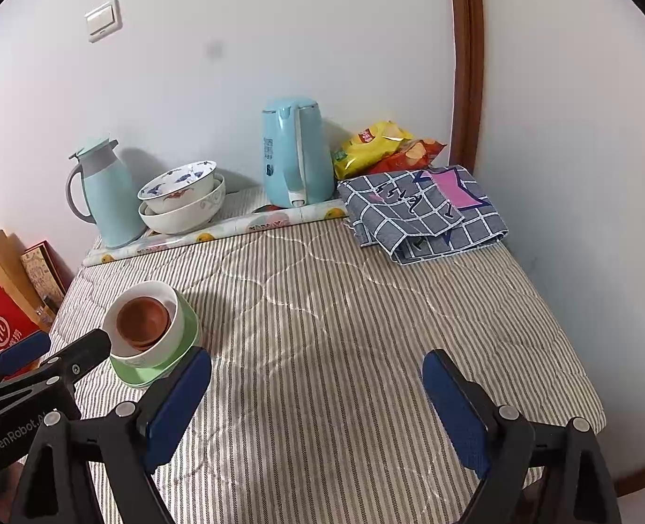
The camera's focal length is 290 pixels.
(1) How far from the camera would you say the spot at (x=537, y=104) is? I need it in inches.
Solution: 14.8
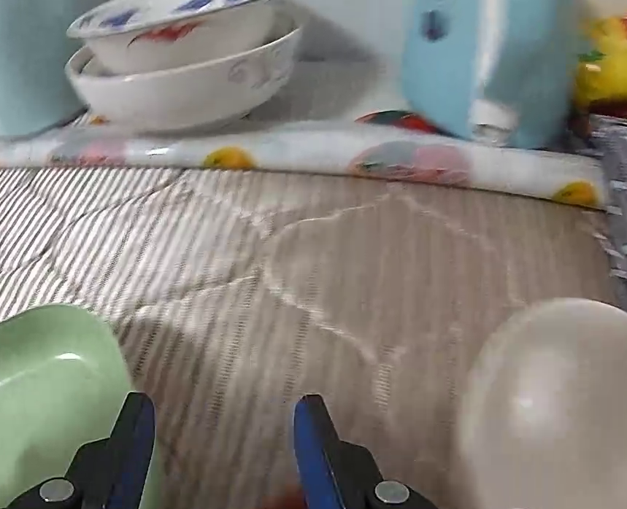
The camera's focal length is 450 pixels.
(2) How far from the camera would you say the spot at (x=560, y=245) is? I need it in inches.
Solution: 10.6
